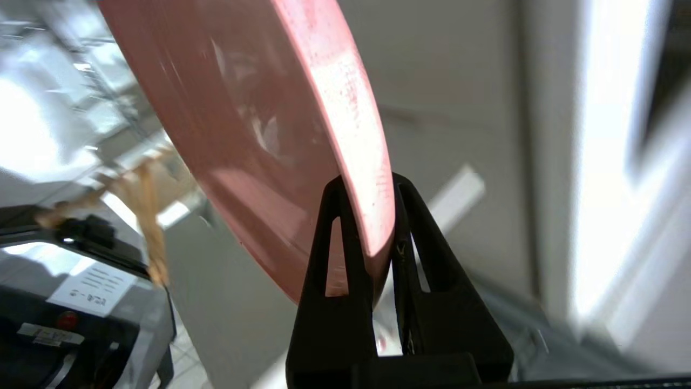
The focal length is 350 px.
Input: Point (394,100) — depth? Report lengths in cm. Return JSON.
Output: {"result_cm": 45.5}
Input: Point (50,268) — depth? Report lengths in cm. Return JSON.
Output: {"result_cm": 58.6}
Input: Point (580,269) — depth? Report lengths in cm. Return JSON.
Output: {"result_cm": 37.9}
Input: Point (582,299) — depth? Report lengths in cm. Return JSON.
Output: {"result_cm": 41.4}
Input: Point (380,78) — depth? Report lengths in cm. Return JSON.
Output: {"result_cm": 44.6}
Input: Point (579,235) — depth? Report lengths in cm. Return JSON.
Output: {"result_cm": 34.4}
